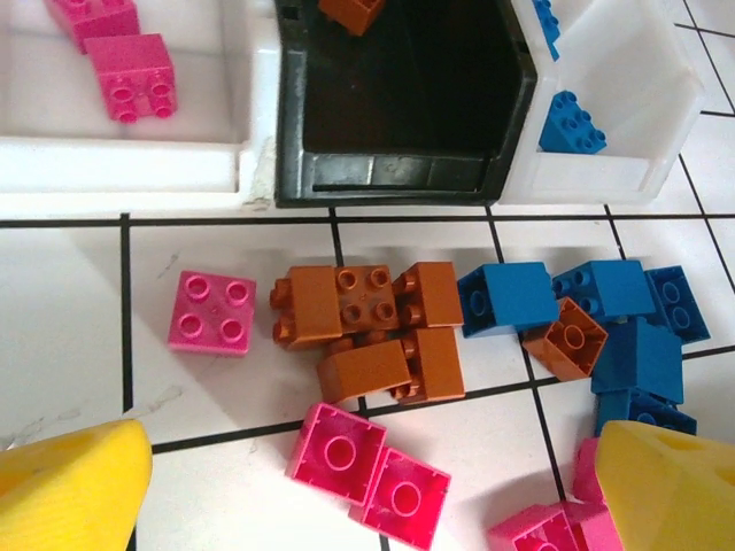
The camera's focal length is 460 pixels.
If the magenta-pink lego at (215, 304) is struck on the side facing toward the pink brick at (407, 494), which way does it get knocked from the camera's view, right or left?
left
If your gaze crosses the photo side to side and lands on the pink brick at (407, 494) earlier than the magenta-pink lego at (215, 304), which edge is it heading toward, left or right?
left
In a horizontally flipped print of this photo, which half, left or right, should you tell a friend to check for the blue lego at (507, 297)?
left
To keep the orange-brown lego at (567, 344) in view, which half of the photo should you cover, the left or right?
left
